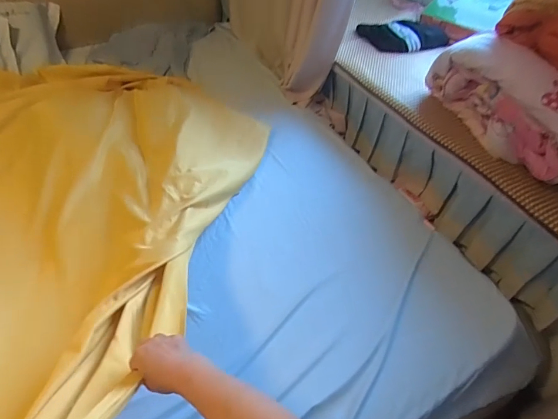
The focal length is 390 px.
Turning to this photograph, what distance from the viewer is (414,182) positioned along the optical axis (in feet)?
4.60

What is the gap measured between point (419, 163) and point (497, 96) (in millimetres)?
312

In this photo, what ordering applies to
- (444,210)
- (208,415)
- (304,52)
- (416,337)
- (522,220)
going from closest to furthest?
(208,415) < (416,337) < (522,220) < (444,210) < (304,52)

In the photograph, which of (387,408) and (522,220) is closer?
(387,408)

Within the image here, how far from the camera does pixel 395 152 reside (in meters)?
1.40

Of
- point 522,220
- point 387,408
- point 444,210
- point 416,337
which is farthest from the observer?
point 444,210

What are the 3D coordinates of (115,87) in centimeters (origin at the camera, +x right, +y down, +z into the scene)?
(-61.1, -45.5, 144.3)

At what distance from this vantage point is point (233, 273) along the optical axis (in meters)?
1.05

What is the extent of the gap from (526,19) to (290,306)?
97.6 centimetres

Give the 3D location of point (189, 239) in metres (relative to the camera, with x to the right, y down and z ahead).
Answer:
(-0.217, 0.073, 0.937)

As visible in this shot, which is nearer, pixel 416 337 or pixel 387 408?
pixel 387 408

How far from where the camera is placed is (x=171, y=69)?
1699 mm

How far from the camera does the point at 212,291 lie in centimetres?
100.5

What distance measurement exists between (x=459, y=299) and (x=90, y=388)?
2.927 ft

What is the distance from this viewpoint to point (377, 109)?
1.40m

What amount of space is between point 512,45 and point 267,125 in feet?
2.58

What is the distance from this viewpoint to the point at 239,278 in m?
1.04

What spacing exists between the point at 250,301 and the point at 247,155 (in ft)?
1.79

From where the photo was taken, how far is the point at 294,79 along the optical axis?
1.54 meters

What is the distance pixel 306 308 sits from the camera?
100.3cm

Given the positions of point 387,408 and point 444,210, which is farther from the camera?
point 444,210

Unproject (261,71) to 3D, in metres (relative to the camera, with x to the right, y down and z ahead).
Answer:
(-0.080, -0.618, 1.733)

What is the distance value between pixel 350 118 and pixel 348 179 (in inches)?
13.80
